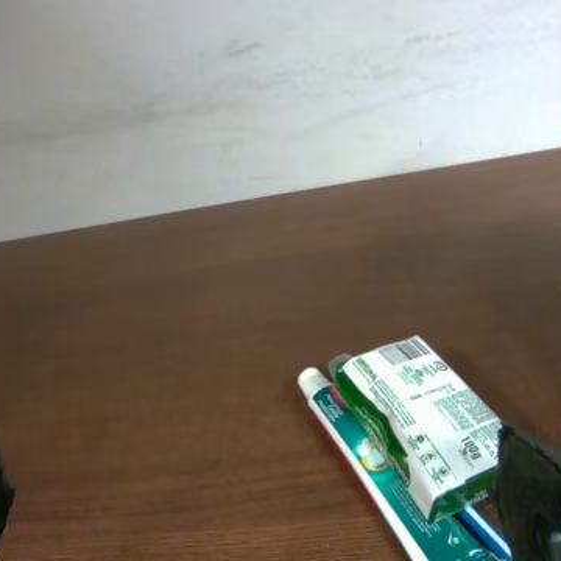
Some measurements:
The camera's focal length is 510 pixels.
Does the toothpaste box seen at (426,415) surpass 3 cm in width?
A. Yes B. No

A

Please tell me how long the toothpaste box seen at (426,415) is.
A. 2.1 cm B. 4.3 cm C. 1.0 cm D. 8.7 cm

D

